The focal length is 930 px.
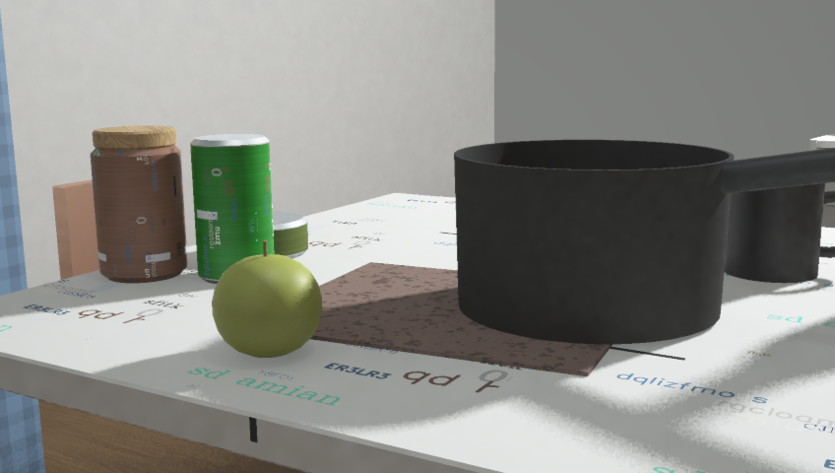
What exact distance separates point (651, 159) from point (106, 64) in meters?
3.470

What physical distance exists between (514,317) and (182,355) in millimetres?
221

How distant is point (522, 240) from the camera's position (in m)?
0.612

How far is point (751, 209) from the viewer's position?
77.1 cm

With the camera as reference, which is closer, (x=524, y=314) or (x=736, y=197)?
(x=524, y=314)

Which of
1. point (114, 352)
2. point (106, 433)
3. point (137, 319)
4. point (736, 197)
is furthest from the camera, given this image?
point (106, 433)

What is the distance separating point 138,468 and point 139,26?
2.352m

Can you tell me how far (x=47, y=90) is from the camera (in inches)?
143.55

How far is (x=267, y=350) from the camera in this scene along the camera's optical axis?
1.896 ft

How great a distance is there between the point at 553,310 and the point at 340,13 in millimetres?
4412

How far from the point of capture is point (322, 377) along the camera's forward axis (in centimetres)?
56.1

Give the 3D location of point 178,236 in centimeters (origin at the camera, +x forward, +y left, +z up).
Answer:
(80.6, 20.7, 0.0)

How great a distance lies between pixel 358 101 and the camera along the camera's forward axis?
16.446 ft

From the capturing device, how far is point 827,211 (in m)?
2.269

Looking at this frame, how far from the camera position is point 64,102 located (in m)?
3.707

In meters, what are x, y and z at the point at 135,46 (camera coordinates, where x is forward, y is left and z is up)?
(3.923, 1.192, 0.801)

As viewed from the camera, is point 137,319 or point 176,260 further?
point 176,260
